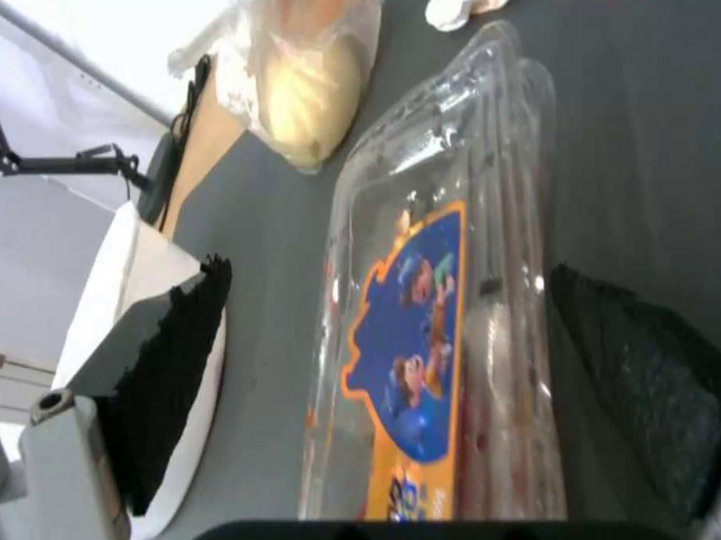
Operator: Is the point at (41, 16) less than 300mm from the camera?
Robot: No.
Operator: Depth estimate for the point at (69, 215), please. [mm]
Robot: 1006mm.
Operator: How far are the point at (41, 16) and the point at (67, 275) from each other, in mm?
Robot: 490mm.
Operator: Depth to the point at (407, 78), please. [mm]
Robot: 225mm.
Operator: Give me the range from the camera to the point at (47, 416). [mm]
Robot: 62mm.
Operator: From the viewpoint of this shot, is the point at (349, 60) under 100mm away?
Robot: No.
